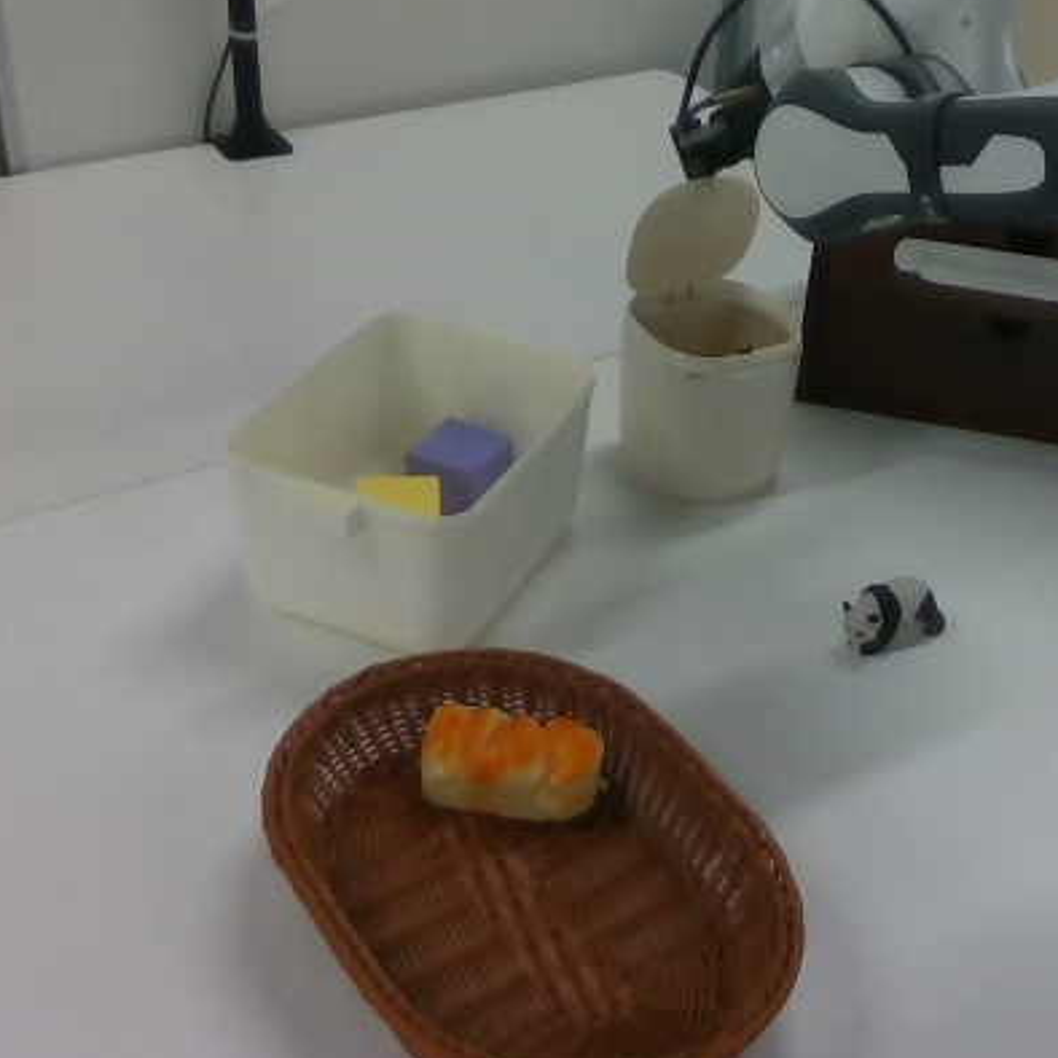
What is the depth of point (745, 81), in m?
1.122
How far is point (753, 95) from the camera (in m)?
1.115
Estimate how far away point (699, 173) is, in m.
1.253
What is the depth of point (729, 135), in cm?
115.7
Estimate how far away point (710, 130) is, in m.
1.159
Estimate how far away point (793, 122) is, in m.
0.940
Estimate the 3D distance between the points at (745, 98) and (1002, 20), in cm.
21.6
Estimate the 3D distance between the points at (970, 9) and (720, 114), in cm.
24.8
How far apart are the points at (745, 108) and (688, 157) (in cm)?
6.2
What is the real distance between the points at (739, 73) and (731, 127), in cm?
3.8
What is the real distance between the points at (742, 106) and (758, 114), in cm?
1.6
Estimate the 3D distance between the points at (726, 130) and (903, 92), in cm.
22.5
